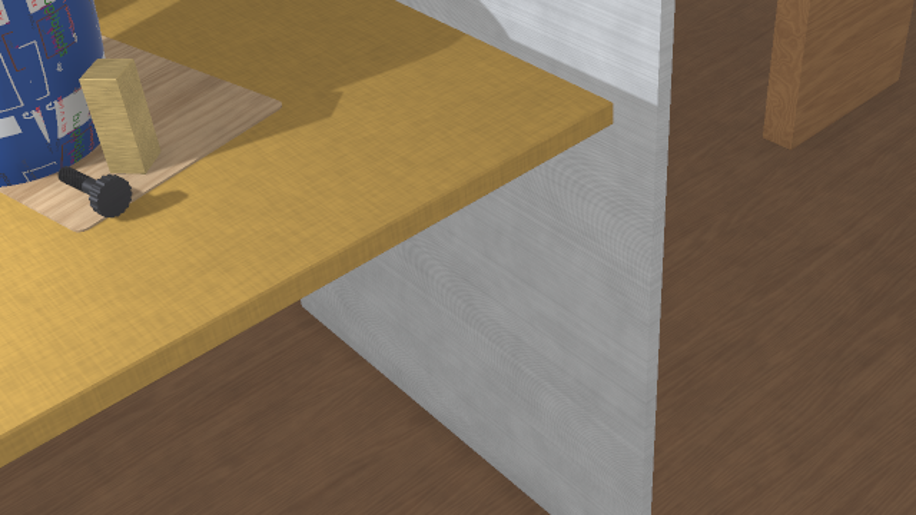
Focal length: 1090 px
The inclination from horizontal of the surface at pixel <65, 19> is 88°.
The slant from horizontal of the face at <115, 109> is 90°.
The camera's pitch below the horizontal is 38°.
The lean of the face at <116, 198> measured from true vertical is 0°.
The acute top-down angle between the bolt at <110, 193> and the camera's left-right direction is 38°.
